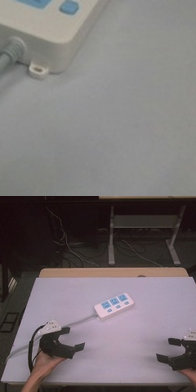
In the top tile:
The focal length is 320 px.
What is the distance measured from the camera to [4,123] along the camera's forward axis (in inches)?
7.89

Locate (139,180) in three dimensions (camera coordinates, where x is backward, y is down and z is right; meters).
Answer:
(-0.190, 0.051, 0.026)

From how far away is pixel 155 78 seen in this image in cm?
26.9

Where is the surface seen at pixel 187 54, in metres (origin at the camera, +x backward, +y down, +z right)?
(-0.307, -0.041, 0.087)

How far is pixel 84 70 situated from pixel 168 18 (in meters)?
0.147

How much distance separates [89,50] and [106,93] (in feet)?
0.170

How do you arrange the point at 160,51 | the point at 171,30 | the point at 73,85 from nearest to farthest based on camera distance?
1. the point at 73,85
2. the point at 160,51
3. the point at 171,30

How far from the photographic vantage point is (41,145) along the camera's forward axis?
7.65 inches

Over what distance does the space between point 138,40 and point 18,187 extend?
18.9cm

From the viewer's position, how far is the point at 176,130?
9.00 inches

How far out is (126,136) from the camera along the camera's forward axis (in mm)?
214

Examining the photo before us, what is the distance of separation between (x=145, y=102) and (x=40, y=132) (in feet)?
0.282

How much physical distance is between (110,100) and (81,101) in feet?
0.074

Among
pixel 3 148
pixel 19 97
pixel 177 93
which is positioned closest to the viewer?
pixel 3 148

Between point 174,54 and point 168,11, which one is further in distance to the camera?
point 168,11

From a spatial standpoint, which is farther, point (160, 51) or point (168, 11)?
point (168, 11)

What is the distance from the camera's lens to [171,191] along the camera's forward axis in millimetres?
189

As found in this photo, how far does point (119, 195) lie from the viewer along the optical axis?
179 mm

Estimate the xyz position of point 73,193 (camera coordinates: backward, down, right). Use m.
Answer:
(-0.174, 0.053, -0.013)

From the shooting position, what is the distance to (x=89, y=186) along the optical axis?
0.180m

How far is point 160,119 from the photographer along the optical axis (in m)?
0.233

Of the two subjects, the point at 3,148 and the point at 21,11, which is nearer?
the point at 3,148

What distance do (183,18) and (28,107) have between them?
226 millimetres
